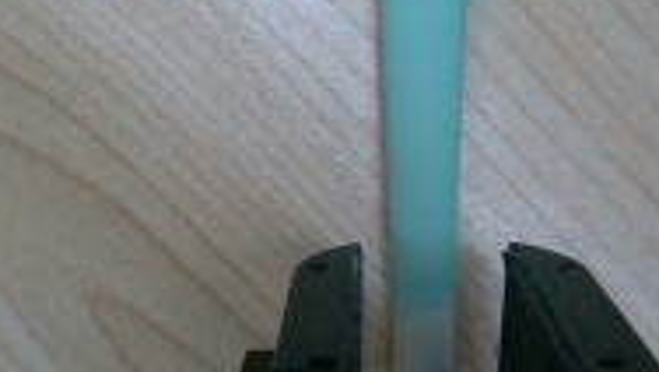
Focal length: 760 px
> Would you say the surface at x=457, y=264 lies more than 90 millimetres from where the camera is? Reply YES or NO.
YES
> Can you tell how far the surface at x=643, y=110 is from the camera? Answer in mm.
120 millimetres
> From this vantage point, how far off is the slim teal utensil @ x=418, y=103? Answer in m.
0.116 metres
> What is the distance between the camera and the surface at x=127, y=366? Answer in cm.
11.7 centimetres
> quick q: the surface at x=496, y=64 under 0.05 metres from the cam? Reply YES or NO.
NO
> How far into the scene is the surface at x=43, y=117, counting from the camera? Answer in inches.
4.6 inches
